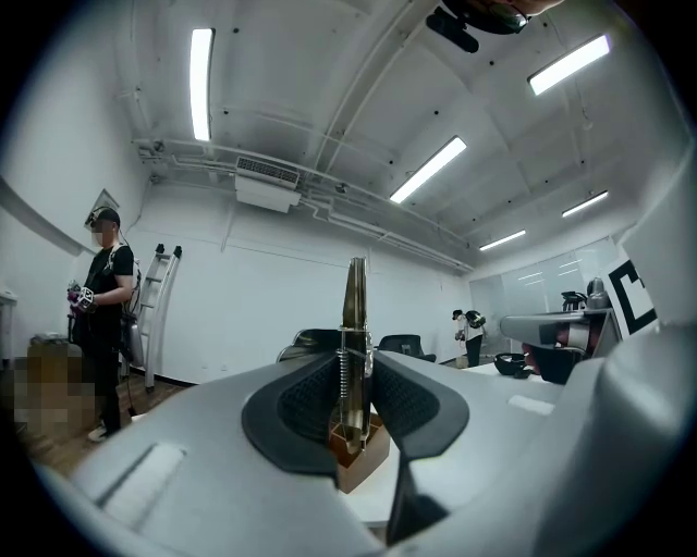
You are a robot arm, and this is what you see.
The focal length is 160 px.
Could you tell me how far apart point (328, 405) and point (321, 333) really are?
Approximately 0.045 metres

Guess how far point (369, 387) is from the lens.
Approximately 0.089 metres

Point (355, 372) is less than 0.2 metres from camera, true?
Yes

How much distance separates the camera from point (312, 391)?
Approximately 0.072 metres

